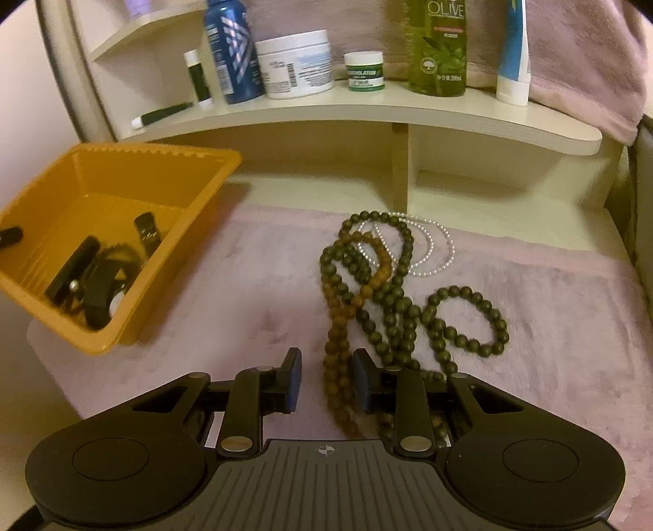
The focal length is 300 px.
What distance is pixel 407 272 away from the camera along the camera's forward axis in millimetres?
200

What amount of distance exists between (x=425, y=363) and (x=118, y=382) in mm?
205

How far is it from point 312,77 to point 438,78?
0.100 metres

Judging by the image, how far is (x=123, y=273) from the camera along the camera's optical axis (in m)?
0.194

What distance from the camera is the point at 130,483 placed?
1.51 inches

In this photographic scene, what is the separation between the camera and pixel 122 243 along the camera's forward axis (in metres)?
0.257

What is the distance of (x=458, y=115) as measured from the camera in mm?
163

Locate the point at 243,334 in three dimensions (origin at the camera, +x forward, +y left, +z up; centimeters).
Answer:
(19.0, 5.2, -3.3)

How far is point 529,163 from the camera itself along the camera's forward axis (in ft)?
0.787

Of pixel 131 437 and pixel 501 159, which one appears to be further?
pixel 501 159

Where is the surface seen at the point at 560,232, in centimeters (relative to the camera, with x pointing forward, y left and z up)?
(21.6, -21.5, 4.5)

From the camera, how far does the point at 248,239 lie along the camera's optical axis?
0.831 feet

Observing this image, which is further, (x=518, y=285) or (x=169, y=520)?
(x=518, y=285)

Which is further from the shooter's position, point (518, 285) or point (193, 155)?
point (193, 155)

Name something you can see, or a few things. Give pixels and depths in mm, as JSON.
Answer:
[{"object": "tray", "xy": [122, 172], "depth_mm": 283}, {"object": "small green jar", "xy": [365, 72], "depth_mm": 198}, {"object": "green olive bottle", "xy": [440, 45], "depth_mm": 156}, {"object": "blue spray bottle", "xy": [232, 53], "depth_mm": 211}, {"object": "white jar", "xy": [298, 61], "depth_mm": 196}, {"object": "pink cloth", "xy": [245, 286], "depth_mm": 217}]

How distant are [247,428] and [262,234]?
210mm

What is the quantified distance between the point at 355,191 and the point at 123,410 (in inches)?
10.58

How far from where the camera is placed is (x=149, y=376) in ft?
0.576
